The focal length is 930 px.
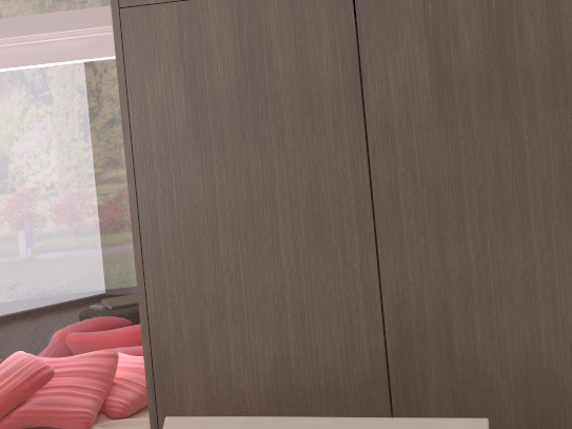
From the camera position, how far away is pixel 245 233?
269cm

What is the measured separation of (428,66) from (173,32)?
2.42 feet

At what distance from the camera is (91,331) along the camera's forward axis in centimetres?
349

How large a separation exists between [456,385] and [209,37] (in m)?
1.21

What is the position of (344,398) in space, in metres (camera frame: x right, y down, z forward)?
(0.17, 0.52, 2.69)

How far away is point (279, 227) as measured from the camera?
2684 millimetres

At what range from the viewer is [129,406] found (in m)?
3.02

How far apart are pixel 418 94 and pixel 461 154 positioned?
0.21 m

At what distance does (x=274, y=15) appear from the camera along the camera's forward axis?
8.72 feet

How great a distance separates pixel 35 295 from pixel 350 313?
1.40m

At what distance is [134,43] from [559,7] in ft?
3.94

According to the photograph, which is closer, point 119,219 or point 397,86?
point 397,86

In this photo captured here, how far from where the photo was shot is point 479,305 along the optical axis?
104 inches

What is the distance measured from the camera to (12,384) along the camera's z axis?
2.95 meters

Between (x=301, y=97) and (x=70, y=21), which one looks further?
(x=70, y=21)

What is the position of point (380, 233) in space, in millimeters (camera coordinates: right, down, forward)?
(267, 53, 2662)

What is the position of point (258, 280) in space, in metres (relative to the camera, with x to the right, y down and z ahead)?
(-0.08, 0.19, 2.70)

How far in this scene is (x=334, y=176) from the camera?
8.74ft

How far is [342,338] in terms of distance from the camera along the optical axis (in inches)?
106

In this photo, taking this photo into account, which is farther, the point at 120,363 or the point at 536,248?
the point at 120,363

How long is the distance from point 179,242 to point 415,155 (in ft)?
2.37
